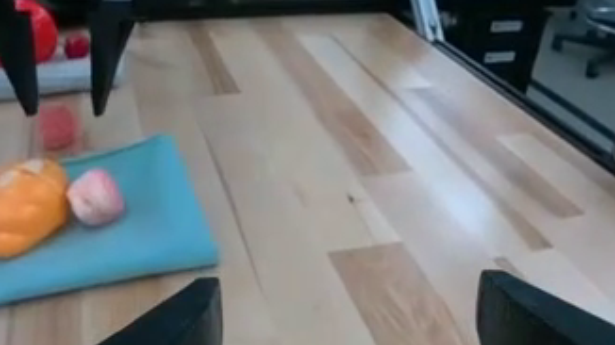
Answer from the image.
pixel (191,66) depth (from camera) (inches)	22.6
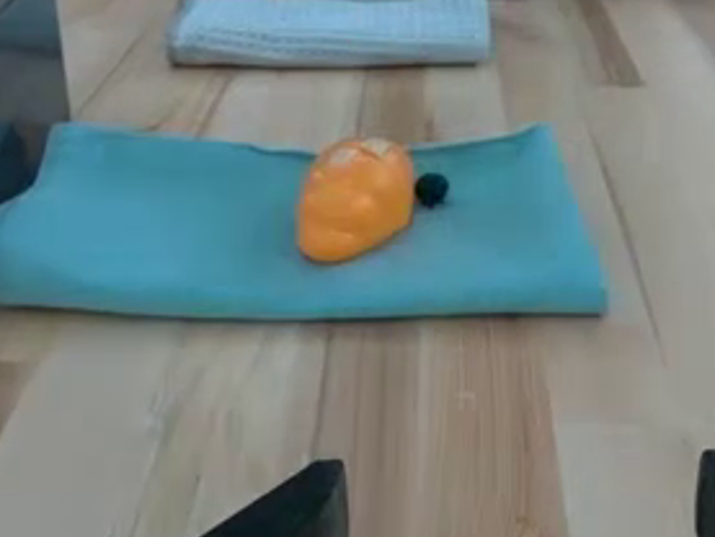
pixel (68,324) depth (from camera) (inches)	12.6
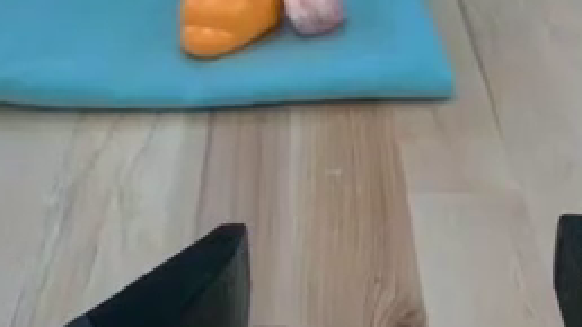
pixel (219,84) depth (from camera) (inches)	12.3
